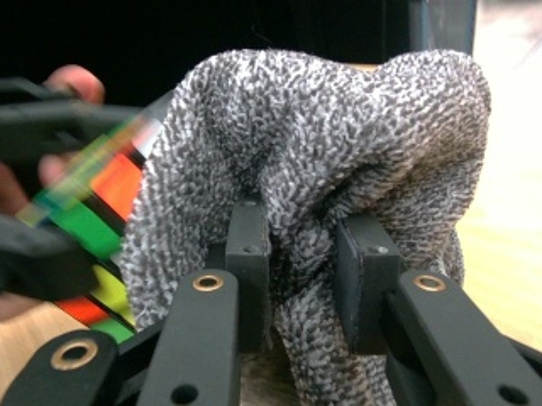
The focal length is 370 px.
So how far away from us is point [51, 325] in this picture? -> about 286 millimeters
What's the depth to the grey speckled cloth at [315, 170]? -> about 76 millimeters
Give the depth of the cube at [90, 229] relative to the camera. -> about 98 millimeters
